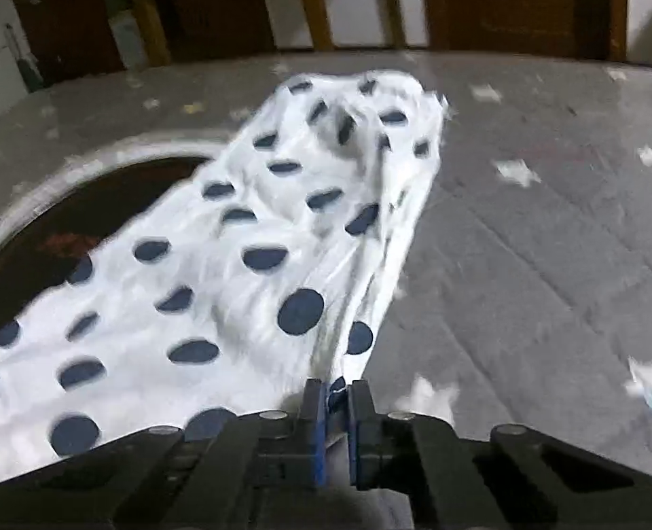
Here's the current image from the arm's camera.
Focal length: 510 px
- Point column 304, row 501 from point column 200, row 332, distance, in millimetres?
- They're about 96mm apart.
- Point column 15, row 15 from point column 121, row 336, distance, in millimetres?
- They're about 3951mm apart.
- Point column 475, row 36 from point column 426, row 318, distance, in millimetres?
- They're about 2249mm apart.
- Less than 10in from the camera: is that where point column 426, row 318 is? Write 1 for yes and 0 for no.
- 1
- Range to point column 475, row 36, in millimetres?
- Depth: 2073mm.
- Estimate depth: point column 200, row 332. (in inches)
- Roughly 8.1in.
